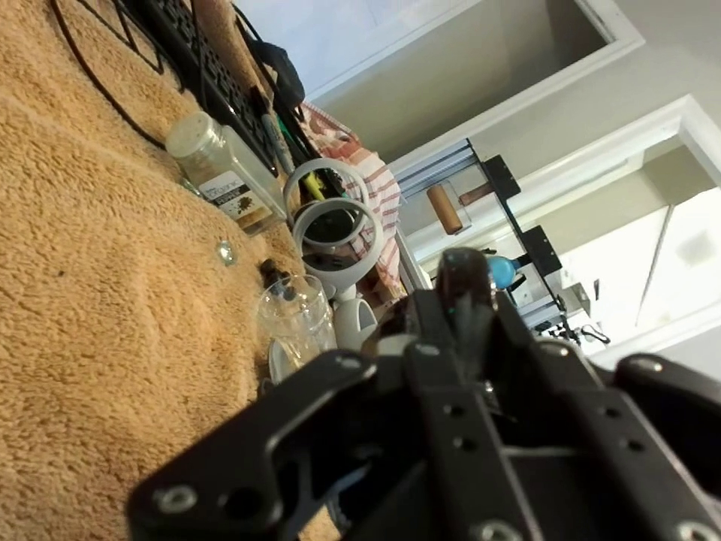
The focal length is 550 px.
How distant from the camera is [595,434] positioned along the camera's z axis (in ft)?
0.30

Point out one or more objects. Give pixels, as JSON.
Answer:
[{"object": "clear plastic cup", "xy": [297, 312]}]

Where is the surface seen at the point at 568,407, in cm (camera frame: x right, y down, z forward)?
(3.8, 2.5, 10.0)

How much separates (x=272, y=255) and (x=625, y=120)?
3131mm

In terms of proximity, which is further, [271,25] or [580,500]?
[271,25]

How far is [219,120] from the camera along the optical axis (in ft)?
1.67

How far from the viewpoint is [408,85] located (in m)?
4.07

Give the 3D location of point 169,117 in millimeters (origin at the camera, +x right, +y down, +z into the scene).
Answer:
(-147, -117, 422)

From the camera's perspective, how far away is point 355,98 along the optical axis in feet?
13.27

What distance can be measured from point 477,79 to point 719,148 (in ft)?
5.96

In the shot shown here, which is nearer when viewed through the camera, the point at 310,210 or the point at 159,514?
the point at 159,514

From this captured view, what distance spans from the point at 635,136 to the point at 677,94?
32.1 cm

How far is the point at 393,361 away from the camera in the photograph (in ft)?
0.43

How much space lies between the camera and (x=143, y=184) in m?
0.31

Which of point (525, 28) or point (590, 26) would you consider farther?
point (525, 28)

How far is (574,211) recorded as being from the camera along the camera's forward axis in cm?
423.9

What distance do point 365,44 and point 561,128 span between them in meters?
1.49

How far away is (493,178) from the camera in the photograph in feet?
4.02
